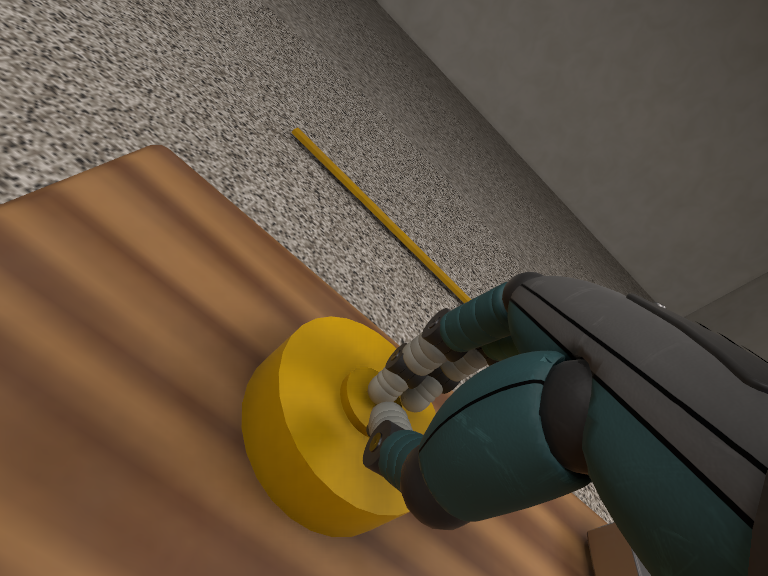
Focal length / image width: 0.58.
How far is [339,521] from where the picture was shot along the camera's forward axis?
5.89 inches

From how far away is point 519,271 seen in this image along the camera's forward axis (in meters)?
3.495

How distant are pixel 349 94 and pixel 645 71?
17.471 feet

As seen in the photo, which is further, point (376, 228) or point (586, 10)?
point (586, 10)

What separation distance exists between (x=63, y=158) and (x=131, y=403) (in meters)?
1.395

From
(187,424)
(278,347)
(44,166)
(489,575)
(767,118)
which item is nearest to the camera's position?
(187,424)

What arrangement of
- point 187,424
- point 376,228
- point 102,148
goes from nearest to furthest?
point 187,424 → point 102,148 → point 376,228

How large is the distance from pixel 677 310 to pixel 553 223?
13.544 feet

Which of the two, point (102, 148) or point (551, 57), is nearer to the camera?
point (102, 148)

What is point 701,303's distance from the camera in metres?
7.975

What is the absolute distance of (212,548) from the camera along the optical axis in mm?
131

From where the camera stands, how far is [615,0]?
237.22 inches

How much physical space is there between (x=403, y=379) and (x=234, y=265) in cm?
9.7

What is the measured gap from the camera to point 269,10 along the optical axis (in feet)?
10.139

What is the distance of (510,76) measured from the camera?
6725 mm

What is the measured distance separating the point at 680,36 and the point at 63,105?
7.435 m

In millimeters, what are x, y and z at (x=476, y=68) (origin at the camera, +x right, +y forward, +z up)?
(1386, 6757, 3288)

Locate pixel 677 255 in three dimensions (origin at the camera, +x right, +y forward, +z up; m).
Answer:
(4.957, 7.620, 0.549)

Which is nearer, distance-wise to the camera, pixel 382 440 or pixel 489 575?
pixel 382 440

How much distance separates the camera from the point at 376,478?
15.5 cm

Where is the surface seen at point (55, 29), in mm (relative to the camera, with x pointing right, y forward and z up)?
(-1094, 1502, 861)

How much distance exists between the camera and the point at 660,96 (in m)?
6.489

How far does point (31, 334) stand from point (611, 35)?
7745 mm
